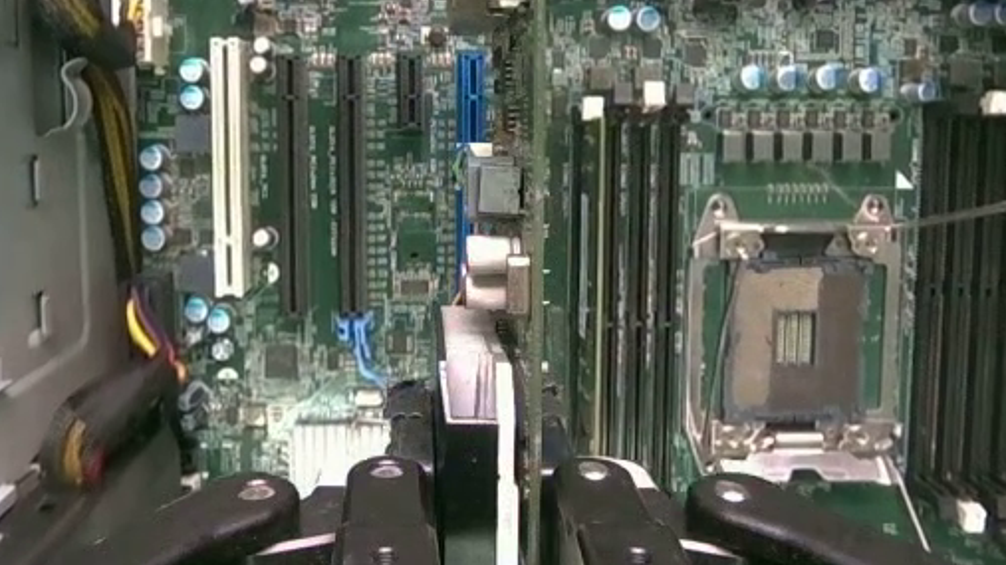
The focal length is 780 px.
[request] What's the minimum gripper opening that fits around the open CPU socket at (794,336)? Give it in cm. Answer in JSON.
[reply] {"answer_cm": 7.5}
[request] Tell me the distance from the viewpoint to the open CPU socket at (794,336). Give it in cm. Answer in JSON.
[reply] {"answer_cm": 27.7}
